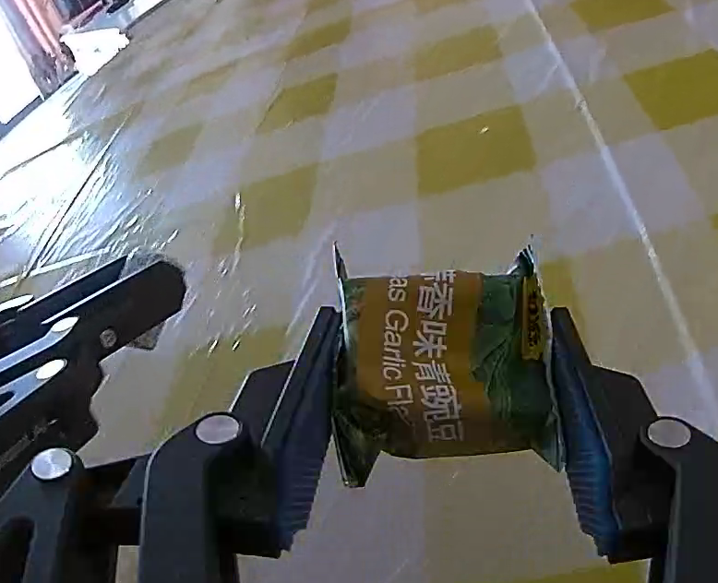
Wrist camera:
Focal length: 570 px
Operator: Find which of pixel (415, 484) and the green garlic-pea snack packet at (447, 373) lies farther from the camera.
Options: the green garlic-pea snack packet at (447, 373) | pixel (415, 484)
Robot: pixel (415, 484)
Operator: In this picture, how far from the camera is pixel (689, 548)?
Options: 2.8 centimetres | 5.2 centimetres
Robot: 5.2 centimetres
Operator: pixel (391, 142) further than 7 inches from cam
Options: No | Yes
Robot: Yes
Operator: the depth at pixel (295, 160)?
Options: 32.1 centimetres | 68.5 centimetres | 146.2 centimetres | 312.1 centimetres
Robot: 32.1 centimetres
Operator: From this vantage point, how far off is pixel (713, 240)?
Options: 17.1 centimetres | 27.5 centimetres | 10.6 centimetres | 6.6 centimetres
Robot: 17.1 centimetres
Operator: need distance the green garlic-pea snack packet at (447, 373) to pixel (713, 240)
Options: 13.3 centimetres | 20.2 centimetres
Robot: 13.3 centimetres
